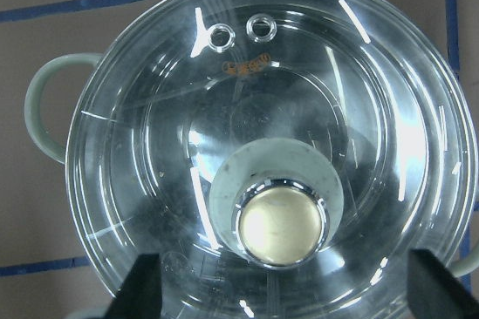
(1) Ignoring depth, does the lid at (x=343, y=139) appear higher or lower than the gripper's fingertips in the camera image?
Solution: Higher.
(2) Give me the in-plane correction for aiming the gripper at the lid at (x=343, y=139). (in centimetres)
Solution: 5.6 centimeters right and 2.6 centimeters up.
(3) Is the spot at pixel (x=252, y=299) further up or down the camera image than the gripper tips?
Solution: Down.
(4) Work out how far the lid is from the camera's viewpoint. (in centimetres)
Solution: 30.3 centimeters.
